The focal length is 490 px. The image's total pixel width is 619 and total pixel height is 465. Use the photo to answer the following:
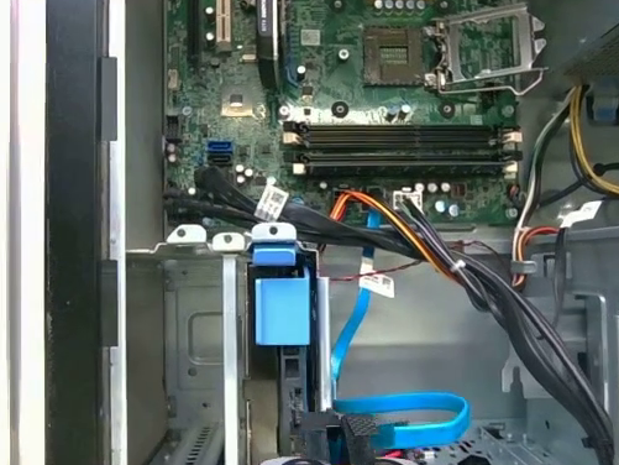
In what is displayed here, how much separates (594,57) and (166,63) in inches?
10.75

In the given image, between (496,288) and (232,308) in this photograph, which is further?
(496,288)

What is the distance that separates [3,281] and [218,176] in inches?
7.37

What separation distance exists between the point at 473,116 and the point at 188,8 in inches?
8.32

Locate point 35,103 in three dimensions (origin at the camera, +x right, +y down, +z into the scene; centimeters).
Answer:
(-19.8, -9.3, 35.1)

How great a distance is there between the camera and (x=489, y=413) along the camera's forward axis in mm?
348

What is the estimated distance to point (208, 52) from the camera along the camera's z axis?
0.339 metres

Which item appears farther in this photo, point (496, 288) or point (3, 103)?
point (3, 103)

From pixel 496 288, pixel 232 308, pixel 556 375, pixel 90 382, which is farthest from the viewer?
pixel 496 288

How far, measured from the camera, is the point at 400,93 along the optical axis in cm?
34.4

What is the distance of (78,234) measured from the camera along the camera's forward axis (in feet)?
0.568

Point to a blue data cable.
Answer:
(413, 434)

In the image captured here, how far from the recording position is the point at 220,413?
13.26 inches

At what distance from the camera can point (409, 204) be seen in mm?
306

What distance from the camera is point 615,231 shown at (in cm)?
23.6

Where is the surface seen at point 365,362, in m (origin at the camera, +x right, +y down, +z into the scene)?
(0.040, 0.093, 0.348)

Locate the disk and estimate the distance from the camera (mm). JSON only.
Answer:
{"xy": [282, 308], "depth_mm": 191}

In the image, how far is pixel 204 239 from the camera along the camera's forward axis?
19.0 cm

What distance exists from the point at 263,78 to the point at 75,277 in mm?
176
